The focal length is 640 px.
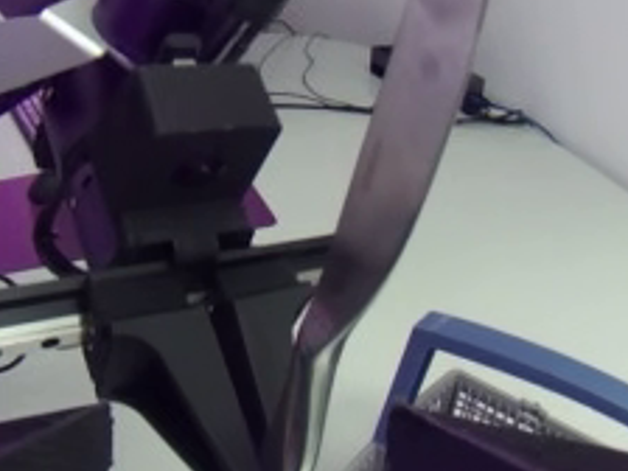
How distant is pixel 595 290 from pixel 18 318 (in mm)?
640

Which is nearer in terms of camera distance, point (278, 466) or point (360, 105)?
point (278, 466)

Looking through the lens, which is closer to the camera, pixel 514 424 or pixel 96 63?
pixel 96 63

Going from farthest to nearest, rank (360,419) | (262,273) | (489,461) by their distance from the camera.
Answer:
(360,419), (262,273), (489,461)

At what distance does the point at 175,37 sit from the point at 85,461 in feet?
0.549

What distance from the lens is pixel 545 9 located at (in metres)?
1.001

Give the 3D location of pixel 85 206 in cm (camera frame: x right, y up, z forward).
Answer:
(-8.3, 1.1, 22.3)

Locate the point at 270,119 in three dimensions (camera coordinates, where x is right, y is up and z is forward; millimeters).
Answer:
(-13, 35, 188)

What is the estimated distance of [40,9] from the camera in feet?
0.755

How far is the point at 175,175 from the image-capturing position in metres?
0.189

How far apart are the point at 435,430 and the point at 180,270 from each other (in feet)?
0.430

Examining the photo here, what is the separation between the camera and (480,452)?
79mm

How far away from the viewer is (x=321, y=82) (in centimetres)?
123.0

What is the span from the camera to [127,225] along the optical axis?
0.648 feet

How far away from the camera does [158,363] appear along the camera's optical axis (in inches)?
7.34

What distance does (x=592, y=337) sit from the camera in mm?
602

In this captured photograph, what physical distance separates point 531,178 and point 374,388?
1.653ft
